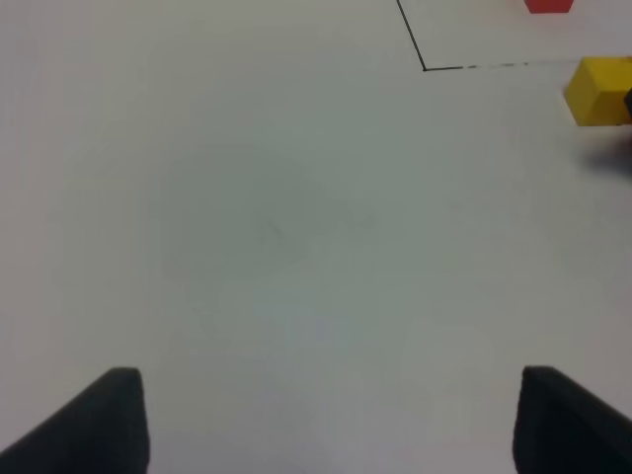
[request] The gripper tips — how far from the yellow block at (x=599, y=84)?
[reply] Around 43.0 cm
